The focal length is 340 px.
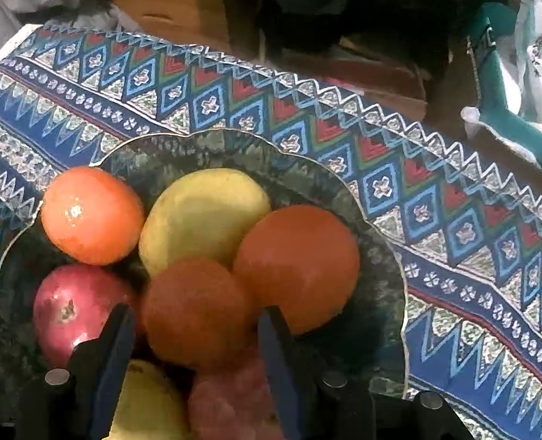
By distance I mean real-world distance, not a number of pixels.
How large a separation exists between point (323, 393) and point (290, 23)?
2.252 ft

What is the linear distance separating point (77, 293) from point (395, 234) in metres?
0.20

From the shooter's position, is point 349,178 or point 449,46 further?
point 449,46

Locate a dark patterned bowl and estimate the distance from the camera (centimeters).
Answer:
(378, 255), 16.8 centimeters

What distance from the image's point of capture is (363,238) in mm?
172

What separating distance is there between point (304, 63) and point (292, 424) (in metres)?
0.67

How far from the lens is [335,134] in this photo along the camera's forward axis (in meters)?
0.24

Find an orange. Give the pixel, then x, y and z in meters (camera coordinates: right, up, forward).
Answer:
[198, 309], at (-0.030, -0.038, 0.136)

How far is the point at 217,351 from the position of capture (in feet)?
0.44

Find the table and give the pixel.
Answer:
(510, 260)

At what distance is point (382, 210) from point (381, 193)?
0.01 meters

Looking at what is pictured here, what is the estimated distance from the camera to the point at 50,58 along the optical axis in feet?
0.87

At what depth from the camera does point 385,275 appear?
0.17 m

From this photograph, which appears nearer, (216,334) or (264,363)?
(264,363)

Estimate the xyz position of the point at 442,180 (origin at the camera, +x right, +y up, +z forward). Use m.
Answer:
(0.126, 0.028, 0.222)

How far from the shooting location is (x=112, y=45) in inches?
10.87

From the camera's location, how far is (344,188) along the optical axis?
182 mm

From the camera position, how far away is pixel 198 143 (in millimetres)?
248

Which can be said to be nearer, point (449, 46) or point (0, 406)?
point (0, 406)

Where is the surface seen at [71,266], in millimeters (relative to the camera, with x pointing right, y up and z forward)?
(-112, -27, 166)
